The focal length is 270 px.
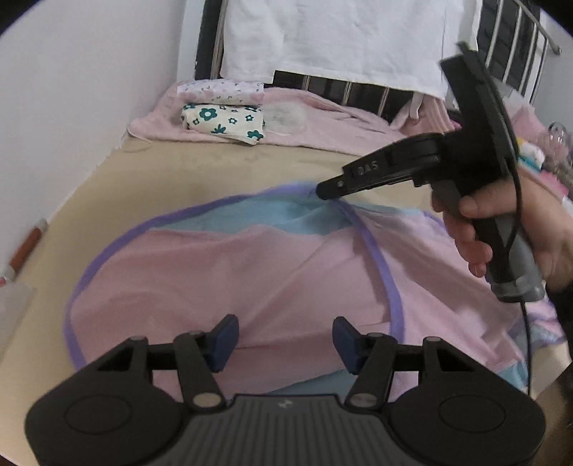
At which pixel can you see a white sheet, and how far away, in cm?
(333, 39), 52.1 cm

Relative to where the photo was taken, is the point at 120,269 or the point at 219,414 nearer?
the point at 219,414

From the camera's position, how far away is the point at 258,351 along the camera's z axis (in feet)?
0.515

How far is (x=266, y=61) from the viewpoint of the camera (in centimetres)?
53.5

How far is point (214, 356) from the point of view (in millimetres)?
94

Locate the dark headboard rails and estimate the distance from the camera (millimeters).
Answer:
(344,90), 691 millimeters

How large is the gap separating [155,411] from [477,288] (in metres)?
0.292

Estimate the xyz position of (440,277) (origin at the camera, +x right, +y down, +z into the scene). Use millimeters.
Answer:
(154, 19, 233)

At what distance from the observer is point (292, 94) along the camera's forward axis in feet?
2.020

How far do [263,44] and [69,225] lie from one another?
0.600 metres

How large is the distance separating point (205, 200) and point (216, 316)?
6.15 inches

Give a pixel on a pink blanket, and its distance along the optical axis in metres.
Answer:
(333, 125), 0.560 metres

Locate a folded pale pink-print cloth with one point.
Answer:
(222,91)

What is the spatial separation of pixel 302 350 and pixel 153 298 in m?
0.109

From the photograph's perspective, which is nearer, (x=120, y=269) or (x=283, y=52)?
(x=120, y=269)

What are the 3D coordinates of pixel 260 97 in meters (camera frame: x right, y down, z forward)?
(-0.046, -0.288, 0.410)

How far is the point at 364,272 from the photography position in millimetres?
220

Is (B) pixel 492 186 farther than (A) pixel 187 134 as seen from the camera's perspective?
No

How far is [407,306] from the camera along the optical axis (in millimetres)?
199

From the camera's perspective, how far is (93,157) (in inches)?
11.57

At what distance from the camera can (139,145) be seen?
379mm
